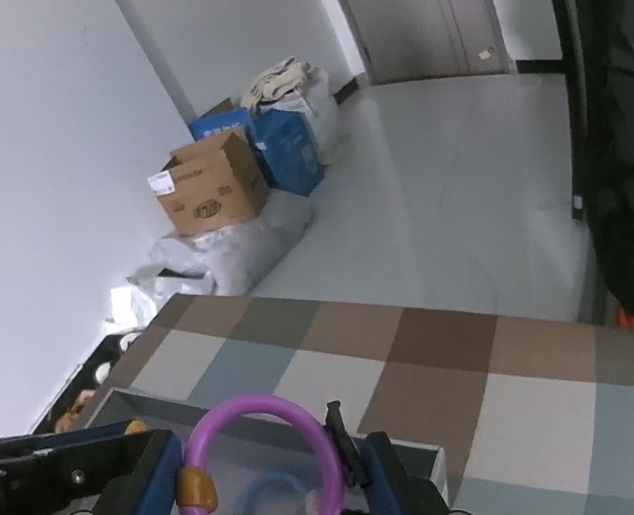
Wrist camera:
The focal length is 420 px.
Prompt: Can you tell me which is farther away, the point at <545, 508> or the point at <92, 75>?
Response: the point at <92, 75>

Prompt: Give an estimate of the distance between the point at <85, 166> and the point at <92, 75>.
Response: 0.280 m

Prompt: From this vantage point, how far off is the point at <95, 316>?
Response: 1.020 m

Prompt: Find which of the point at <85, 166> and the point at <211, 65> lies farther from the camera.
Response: the point at <211, 65>

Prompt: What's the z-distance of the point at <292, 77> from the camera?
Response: 1.306 m

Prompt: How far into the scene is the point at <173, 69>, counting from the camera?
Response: 1.265 m

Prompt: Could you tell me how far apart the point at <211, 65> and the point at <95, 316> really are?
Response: 0.990 m

